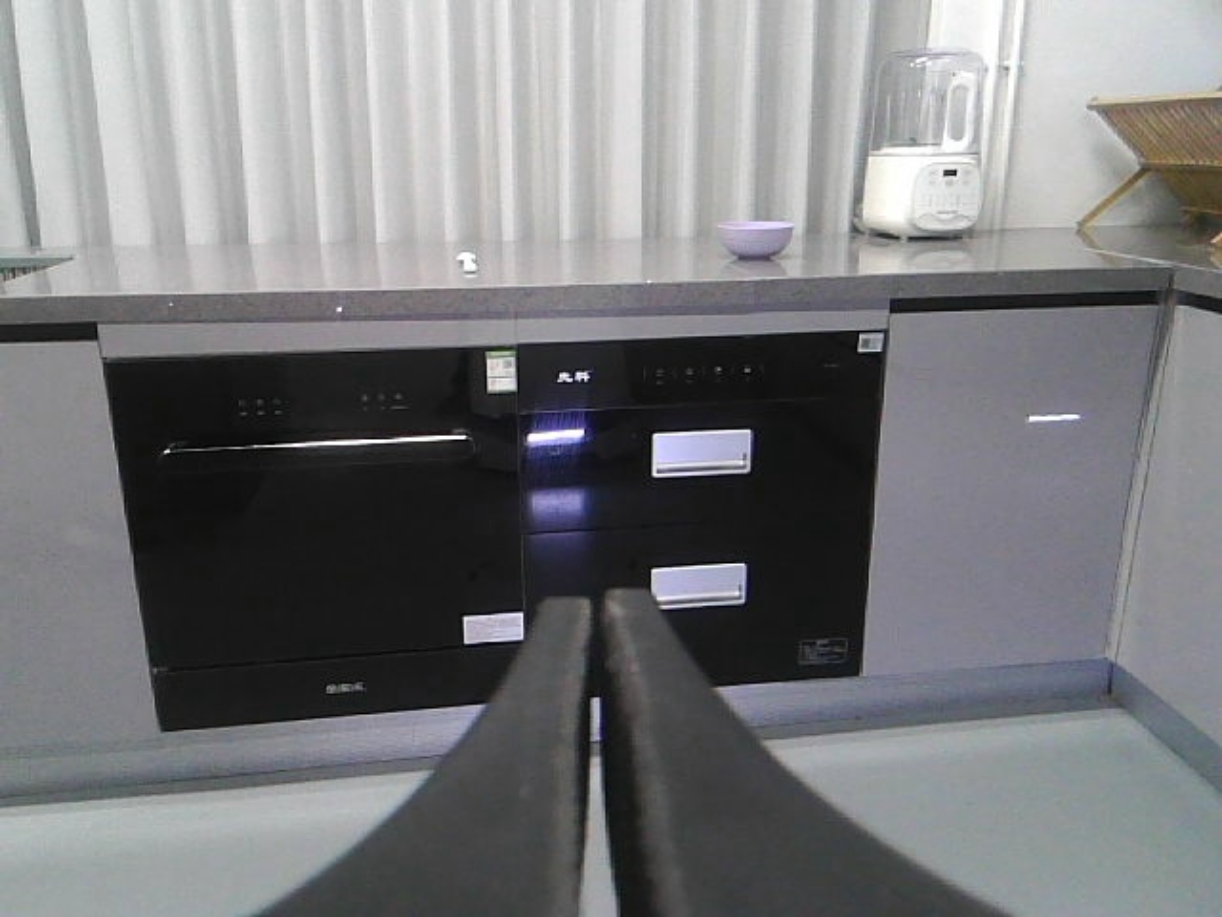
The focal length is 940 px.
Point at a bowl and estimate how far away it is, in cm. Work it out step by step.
Position in the image: (758, 237)
Opposite edges: (722, 241), (789, 241)
Size in the image = 789 − 722 = 67 px
Physical size ≈ 11.2 cm
Distance = focal length × physical size / size in the image = 940 × 11.2 / 67 = 157.1 cm
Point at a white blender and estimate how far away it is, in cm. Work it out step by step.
Position in the image: (921, 144)
Opposite edges: (869, 137), (979, 149)
Size in the image = √((979 − 869)² + (149 − 137)²) = 111 px
Physical size ≈ 22.4 cm
Distance = focal length × physical size / size in the image = 940 × 22.4 / 111 = 189.7 cm
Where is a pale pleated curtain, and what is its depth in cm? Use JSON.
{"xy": [384, 115], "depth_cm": 189.7}
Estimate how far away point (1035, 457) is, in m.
1.585
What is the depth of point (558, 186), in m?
1.978
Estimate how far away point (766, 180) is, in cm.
204.8
